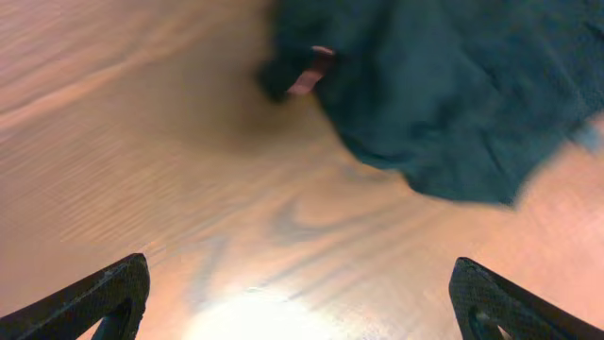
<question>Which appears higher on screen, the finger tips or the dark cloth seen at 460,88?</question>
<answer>In the picture, the dark cloth seen at 460,88 appears higher than the finger tips.</answer>
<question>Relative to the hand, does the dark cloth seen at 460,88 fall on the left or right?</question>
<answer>That's right.</answer>
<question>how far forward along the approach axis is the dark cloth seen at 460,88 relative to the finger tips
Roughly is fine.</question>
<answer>Approximately 22 centimetres.</answer>
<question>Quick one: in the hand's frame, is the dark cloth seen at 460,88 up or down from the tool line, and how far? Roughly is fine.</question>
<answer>Move the gripper 2 centimetres up.</answer>
